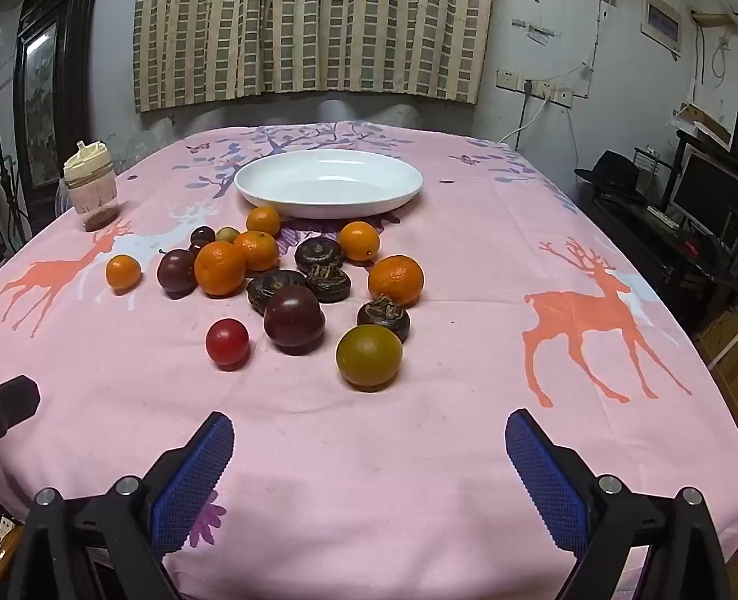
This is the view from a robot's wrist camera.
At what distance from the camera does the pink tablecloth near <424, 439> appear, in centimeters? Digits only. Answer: 16.9
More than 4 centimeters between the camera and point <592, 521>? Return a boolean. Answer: true
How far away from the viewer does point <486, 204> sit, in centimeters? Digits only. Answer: 45.6
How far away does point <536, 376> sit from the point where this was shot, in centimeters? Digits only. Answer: 21.2
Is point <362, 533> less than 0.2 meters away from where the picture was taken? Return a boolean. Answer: true
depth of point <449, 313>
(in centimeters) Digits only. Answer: 26.2
